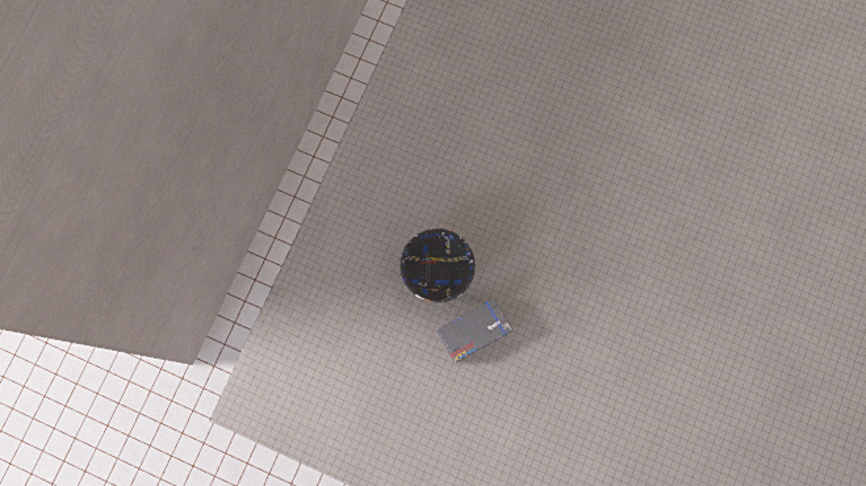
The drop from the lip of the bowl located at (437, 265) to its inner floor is 0.038 meters.
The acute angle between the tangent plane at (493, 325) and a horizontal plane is 0 degrees.
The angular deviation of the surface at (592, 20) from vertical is 90 degrees.
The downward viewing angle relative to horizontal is 78 degrees.
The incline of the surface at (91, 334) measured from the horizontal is 90 degrees.
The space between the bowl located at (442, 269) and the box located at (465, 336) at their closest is 0.020 meters.
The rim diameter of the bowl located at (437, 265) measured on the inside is 0.079 meters.
